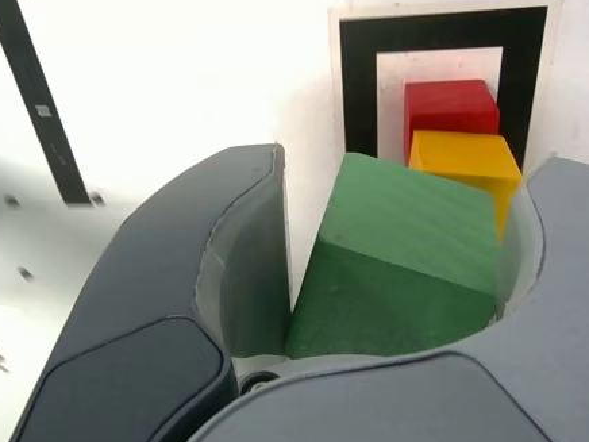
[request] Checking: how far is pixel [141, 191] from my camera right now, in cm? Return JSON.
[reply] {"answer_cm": 33.6}
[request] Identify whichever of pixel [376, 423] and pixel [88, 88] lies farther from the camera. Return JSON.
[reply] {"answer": "pixel [88, 88]"}
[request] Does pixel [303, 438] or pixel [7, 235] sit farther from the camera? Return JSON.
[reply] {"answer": "pixel [7, 235]"}
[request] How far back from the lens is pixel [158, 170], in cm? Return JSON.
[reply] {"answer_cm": 32.5}
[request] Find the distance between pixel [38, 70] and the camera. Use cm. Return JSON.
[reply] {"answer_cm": 29.5}
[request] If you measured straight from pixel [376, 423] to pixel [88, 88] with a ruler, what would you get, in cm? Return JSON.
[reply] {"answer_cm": 28.9}
